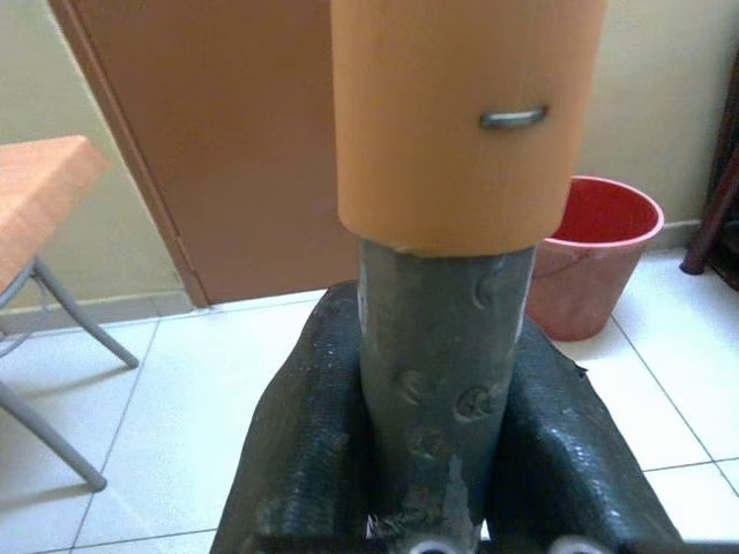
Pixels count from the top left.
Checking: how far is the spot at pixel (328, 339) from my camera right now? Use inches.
2.7 in
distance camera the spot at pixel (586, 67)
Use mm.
55 mm
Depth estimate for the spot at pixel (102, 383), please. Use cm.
111.2 cm
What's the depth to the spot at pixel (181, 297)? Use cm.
124.6 cm
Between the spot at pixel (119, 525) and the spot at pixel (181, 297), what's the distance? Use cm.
56.1 cm
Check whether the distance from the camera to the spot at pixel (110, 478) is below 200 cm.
Yes
